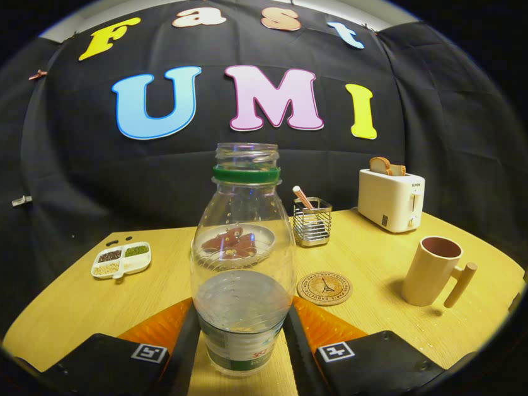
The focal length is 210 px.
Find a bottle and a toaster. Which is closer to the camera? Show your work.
Bottle: pixel (244, 245), depth ≈ 9.2 cm
Toaster: pixel (389, 194), depth ≈ 46.3 cm
Depths: 9.2 < 46.3
Answer: bottle
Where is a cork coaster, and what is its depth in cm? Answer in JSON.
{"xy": [325, 288], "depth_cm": 29.9}
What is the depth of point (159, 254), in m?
0.493
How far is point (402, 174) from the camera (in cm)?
48.5
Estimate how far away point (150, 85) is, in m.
0.525
